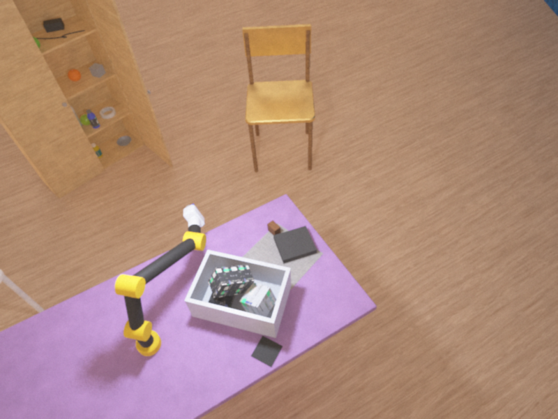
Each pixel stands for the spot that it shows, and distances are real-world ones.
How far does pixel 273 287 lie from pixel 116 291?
0.538 m

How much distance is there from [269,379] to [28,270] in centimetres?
161.5

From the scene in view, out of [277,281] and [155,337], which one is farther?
[277,281]

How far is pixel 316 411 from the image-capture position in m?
1.953

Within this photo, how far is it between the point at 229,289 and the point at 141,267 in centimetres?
42.7

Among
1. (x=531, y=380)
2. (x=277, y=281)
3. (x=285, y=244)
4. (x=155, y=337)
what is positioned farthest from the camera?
(x=531, y=380)

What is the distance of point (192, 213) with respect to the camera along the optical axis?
1.508 m

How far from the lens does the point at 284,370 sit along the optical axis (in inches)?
81.82

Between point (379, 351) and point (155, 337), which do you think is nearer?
point (155, 337)

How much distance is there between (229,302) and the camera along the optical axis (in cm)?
139.1

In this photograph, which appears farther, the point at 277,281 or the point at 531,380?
the point at 531,380

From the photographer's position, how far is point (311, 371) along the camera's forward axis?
2070mm

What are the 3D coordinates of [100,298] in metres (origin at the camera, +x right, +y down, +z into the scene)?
(-0.641, 0.320, 1.490)

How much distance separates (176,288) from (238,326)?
28.4 centimetres

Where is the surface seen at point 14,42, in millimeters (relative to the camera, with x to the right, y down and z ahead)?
(-1382, -875, 2170)

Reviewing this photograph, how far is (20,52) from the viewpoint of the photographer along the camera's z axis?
2213mm

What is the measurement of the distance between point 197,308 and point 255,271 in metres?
0.233

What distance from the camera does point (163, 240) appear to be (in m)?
2.610

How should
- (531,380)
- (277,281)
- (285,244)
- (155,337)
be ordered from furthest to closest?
1. (531,380)
2. (285,244)
3. (277,281)
4. (155,337)

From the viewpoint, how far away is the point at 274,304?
143.9cm

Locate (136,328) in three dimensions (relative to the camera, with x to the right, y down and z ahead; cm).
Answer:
(-42.8, 35.6, 124.2)

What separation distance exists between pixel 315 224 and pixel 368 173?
57.8 cm

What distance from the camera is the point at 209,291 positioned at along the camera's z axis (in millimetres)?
1482
